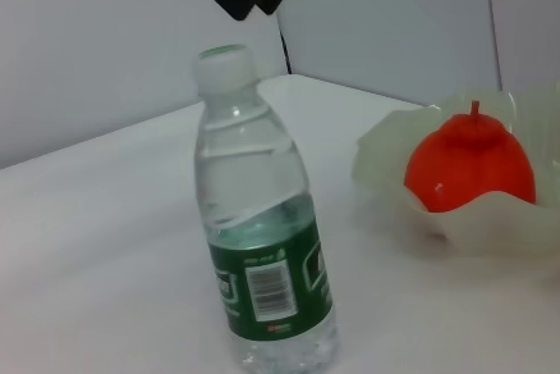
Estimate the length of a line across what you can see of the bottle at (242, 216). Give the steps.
Real span ≈ 5.7 cm
Edges: (203, 225), (312, 201)
Span in pixels = sqrt((312 - 203)^2 + (225 - 201)^2) = 112 px
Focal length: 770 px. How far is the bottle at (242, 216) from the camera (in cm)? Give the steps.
Depth = focal length * real span / span in pixels = 770 * 5.7 / 112 = 39.2 cm
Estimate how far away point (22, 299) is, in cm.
57.8
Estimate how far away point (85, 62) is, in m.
0.94
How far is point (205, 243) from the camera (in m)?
0.60
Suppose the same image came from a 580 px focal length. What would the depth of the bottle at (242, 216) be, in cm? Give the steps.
Depth = focal length * real span / span in pixels = 580 * 5.7 / 112 = 29.5 cm
